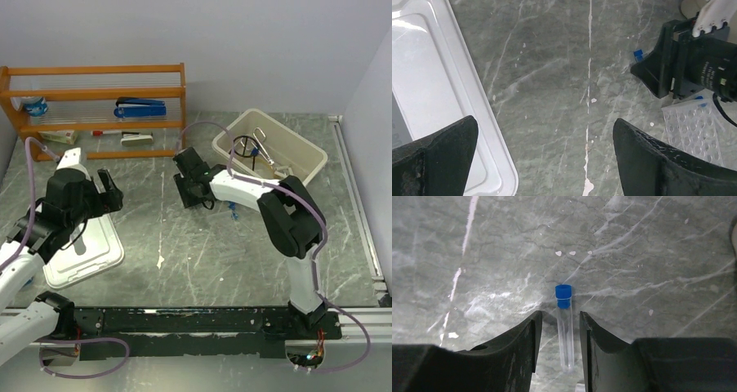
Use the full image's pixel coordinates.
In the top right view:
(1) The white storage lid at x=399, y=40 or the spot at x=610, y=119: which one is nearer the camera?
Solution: the white storage lid at x=399, y=40
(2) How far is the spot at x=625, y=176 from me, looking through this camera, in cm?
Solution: 12.3 cm
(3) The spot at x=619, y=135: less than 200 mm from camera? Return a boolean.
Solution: true
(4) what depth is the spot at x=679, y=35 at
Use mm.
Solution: 271 mm
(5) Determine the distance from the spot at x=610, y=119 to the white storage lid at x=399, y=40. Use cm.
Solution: 29.7 cm
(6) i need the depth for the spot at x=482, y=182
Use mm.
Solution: 293 mm
